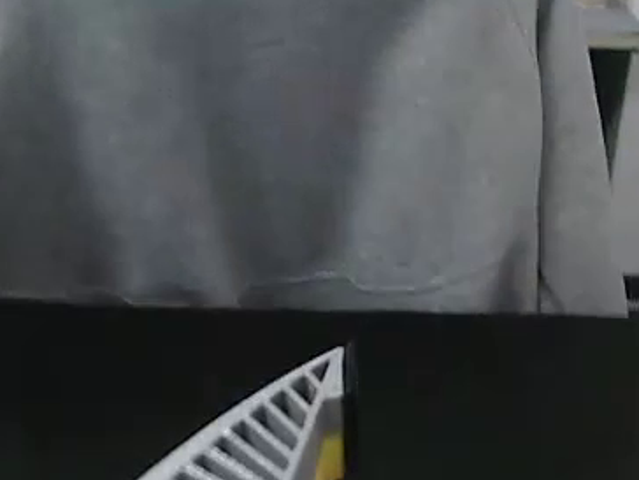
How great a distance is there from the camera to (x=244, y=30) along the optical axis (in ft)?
1.67

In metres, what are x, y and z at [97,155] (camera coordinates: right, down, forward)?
(-0.143, -0.055, 0.532)

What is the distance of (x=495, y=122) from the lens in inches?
20.55

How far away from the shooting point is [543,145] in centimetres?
55.3

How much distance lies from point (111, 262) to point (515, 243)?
279 mm

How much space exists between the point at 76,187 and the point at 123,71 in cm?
8.9

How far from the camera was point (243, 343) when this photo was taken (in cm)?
52.2

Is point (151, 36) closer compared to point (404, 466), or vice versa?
point (404, 466)

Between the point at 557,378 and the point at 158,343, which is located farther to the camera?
the point at 158,343

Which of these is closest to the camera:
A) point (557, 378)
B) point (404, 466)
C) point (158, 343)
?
point (404, 466)

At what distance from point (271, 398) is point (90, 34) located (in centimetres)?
44.4

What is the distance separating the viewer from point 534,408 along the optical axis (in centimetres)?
44.9

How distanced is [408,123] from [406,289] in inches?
4.64

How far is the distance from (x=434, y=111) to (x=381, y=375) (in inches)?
6.83

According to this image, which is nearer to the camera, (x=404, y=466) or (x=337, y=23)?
(x=404, y=466)

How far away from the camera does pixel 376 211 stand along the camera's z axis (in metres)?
0.55

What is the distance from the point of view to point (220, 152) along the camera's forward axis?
53.9 centimetres

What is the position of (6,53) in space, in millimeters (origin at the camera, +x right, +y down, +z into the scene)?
(-193, -116, 517)

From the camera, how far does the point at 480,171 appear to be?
0.53 m

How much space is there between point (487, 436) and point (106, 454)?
20.3cm

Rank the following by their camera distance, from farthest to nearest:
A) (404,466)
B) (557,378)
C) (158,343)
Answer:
(158,343) > (557,378) > (404,466)

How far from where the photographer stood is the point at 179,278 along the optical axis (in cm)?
56.0

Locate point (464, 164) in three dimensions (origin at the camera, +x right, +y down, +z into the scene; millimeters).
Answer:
(98, -51, 532)
